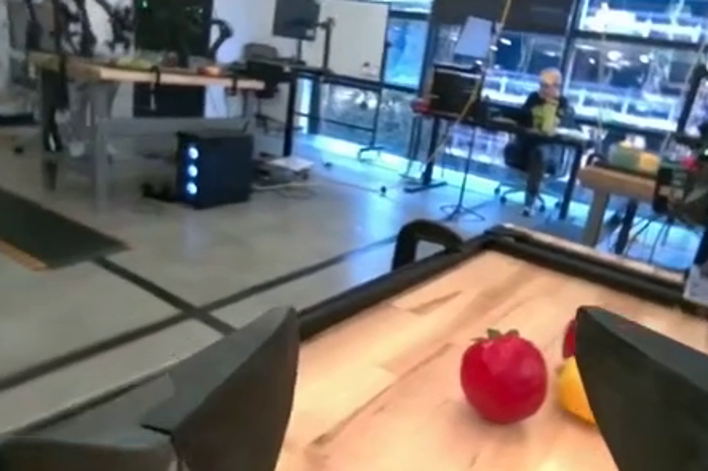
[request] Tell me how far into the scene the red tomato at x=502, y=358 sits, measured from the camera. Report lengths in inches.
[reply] roughly 15.0 inches
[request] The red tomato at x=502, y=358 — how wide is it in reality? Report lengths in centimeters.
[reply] roughly 6.4 centimeters
